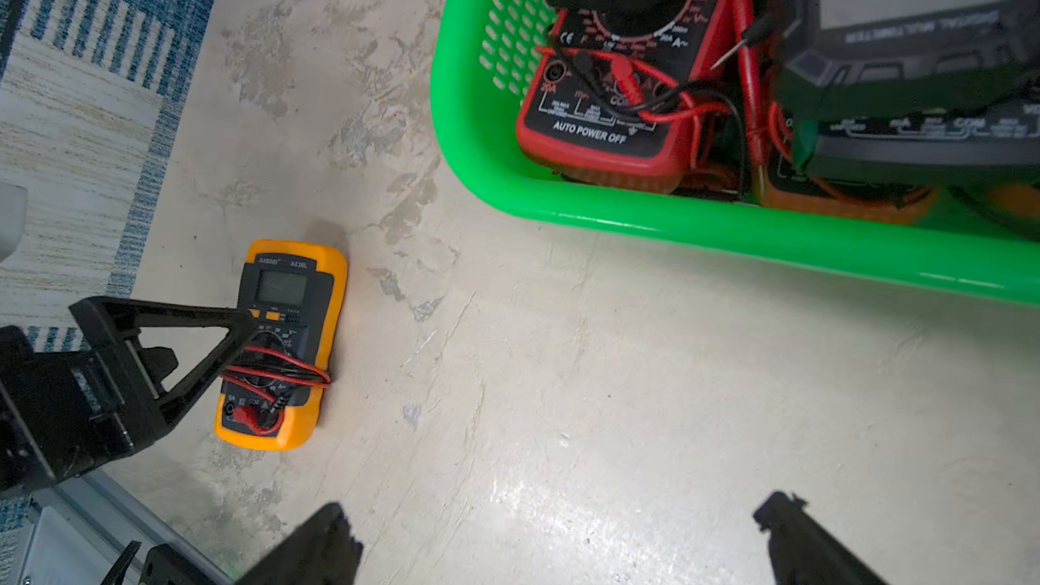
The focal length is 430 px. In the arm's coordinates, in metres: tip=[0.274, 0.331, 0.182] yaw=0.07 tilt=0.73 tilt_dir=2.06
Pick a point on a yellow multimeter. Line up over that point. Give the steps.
Yellow multimeter: pixel (294, 277)
Going straight down, the gripper lands at: (657, 435)
Offset right in the picture ~ -0.258 m
Offset up in the picture ~ 0.097 m
Picture right, in the arm's axes = (cos(yaw), sin(yaw)) = (cos(0.07), sin(0.07)) = (0.998, 0.070)
Picture up, in the arm's axes = (-sin(yaw), cos(yaw)) = (-0.070, 0.998)
Move = offset right * picture right + offset up * picture up = -0.258 * (0.998, 0.070) + 0.097 * (-0.070, 0.998) = (-0.264, 0.079) m
New position = tip + move = (0.274, 0.331) + (-0.264, 0.079) = (0.010, 0.410) m
Length of the move = sqrt((-0.264)**2 + 0.079**2) = 0.276 m
Lined up already (within 0.02 m)? 0.276 >= 0.02, so no
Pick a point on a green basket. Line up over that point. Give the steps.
Green basket: pixel (486, 75)
Going straight down, the gripper lands at: (657, 435)
Offset right in the picture ~ -0.069 m
Offset up in the picture ~ 0.174 m
Picture right, in the arm's axes = (cos(yaw), sin(yaw)) = (cos(0.07), sin(0.07)) = (0.998, 0.070)
Picture up, in the arm's axes = (-sin(yaw), cos(yaw)) = (-0.070, 0.998)
Move = offset right * picture right + offset up * picture up = -0.069 * (0.998, 0.070) + 0.174 * (-0.070, 0.998) = (-0.081, 0.169) m
New position = tip + move = (0.274, 0.331) + (-0.081, 0.169) = (0.193, 0.500) m
Length of the move = sqrt((-0.081)**2 + 0.169**2) = 0.187 m
Lined up already (within 0.02 m)? 0.187 >= 0.02, so no
